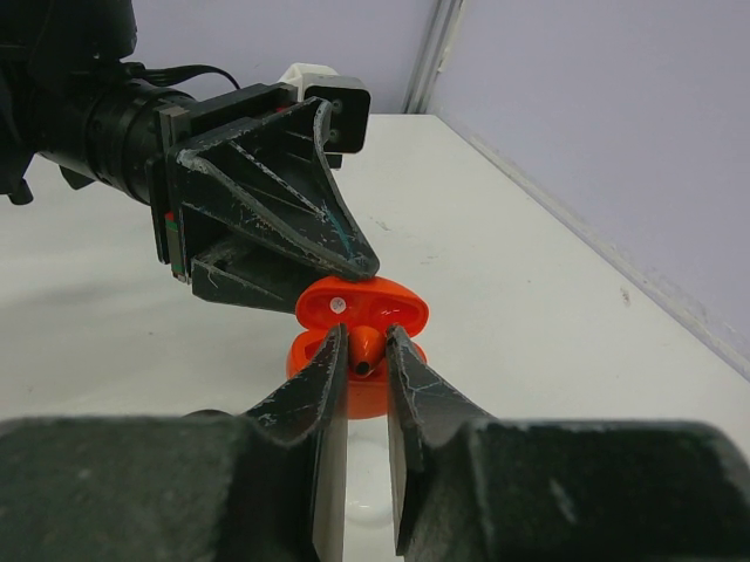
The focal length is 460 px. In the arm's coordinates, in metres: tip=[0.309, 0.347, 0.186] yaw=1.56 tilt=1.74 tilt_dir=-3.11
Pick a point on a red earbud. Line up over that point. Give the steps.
Red earbud: pixel (365, 349)
Going straight down, the gripper lands at: (289, 534)
Error right in the picture ≈ -0.002 m
Error up in the picture ≈ -0.008 m (measured in the arm's xy plane; from this camera angle, the point appears above the landing spot)
Picture right, in the arm's axes = (cos(yaw), sin(yaw)) = (cos(1.56), sin(1.56)) = (0.011, 1.000)
Picture up, in the arm's axes = (-sin(yaw), cos(yaw)) = (-1.000, 0.011)
Move = error right × picture right + error up × picture up = -0.002 × (0.011, 1.000) + (-0.008) × (-1.000, 0.011) = (0.008, -0.002) m
Target = tip + move = (0.309, 0.347) + (0.008, -0.002) = (0.317, 0.345) m
Distance to move = √(0.008² + (-0.002)²) = 0.008 m
Lined up already (within 0.02 m)? 0.008 < 0.02, so yes
